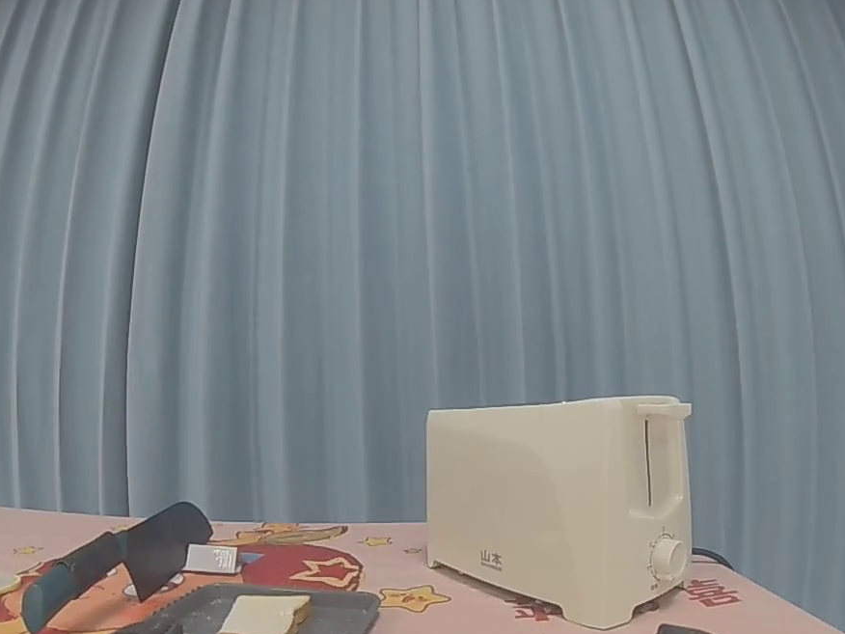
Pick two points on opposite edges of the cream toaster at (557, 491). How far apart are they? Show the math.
Physical size ≈ 15.0 cm
Edge pixels: (557, 403), (559, 608)
Size in the image = √((559 − 557)² + (608 − 403)²) = 205 px
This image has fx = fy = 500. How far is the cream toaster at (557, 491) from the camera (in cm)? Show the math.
Depth = focal length × physical size / size in the image = 500 × 15.0 / 205 = 36.6 cm
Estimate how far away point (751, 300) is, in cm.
116.8
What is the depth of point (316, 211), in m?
1.26
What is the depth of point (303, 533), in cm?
65.1
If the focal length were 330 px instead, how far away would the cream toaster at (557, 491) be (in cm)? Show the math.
Depth = focal length × physical size / size in the image = 330 × 15.0 / 205 = 24.1 cm
